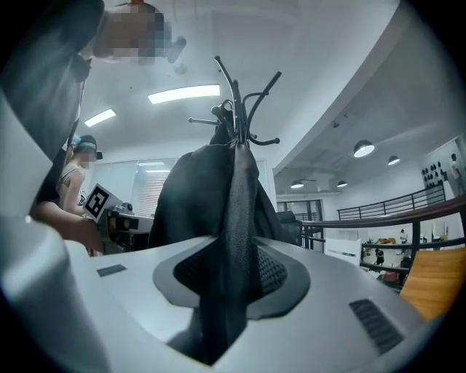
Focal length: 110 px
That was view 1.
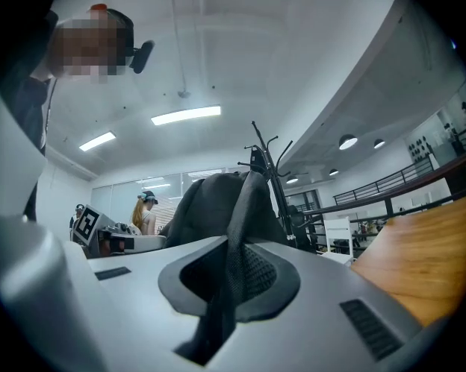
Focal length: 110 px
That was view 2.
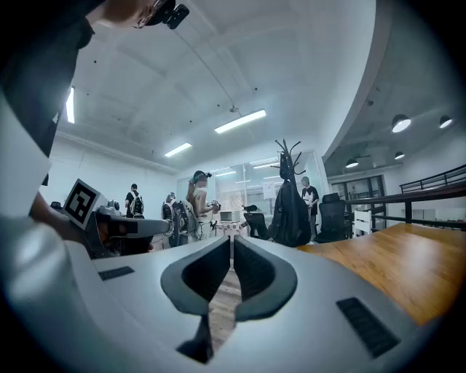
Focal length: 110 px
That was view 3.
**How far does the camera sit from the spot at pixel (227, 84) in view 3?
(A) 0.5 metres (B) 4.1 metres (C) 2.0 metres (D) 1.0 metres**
C

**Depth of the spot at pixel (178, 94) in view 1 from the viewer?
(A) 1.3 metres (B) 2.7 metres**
A

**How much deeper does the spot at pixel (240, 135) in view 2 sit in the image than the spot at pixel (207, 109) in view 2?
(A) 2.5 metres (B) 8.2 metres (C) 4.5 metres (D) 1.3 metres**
D

